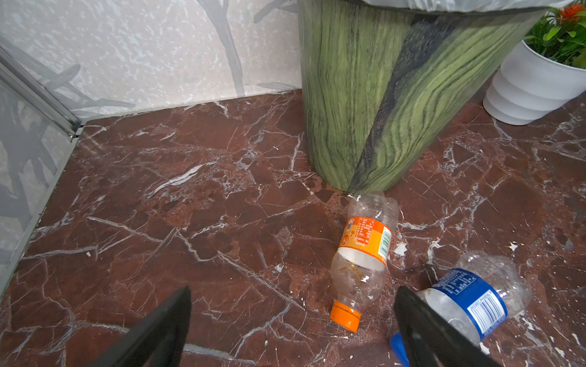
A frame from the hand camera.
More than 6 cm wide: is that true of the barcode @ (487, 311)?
no

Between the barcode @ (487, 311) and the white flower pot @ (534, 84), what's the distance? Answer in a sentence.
distance from the barcode @ (487, 311) to the white flower pot @ (534, 84) is roughly 36.1 cm

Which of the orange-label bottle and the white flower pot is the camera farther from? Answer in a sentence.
Of the orange-label bottle and the white flower pot, the more distant from the viewpoint is the white flower pot.

